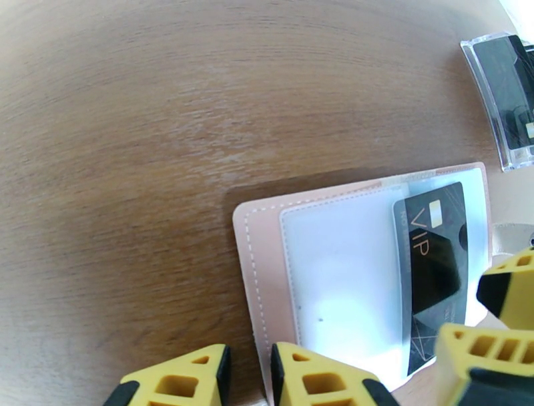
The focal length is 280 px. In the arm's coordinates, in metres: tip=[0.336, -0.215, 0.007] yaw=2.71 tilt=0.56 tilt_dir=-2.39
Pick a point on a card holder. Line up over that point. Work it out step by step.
Card holder: at (303, 243)
Spot straight below the gripper: (261, 348)
Offset right in the image ≈ 0.013 m
Offset up in the image ≈ 0.037 m
Image right, in the arm's axes = (cos(yaw), sin(yaw)) = (cos(2.71), sin(2.71)) = (-0.908, 0.418)
Image up, in the arm's axes = (-sin(yaw), cos(yaw)) = (-0.418, -0.908)
Move = offset right × image right + offset up × image up = 0.013 × (-0.908, 0.418) + 0.037 × (-0.418, -0.908) = (-0.027, -0.028) m
Goal = tip + move = (0.336, -0.215) + (-0.027, -0.028) = (0.309, -0.243) m
Distance to move = √((-0.027)² + (-0.028)²) = 0.039 m
Lined up before the move (within 0.02 m)? 0.039 ≥ 0.02, so no
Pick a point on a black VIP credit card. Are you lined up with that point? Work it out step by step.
Black VIP credit card: at (430, 224)
Spot straight below the gripper: (261, 348)
Offset right in the image ≈ 0.077 m
Offset up in the image ≈ 0.042 m
Image right, in the arm's axes = (cos(yaw), sin(yaw)) = (cos(2.71), sin(2.71)) = (-0.908, 0.418)
Image up, in the arm's axes = (-sin(yaw), cos(yaw)) = (-0.418, -0.908)
Move = offset right × image right + offset up × image up = 0.077 × (-0.908, 0.418) + 0.042 × (-0.418, -0.908) = (-0.087, -0.006) m
Goal = tip + move = (0.336, -0.215) + (-0.087, -0.006) = (0.249, -0.221) m
Distance to move = √((-0.087)² + (-0.006)²) = 0.087 m
Lined up (within 0.02 m)? 0.087 ≥ 0.02, so no
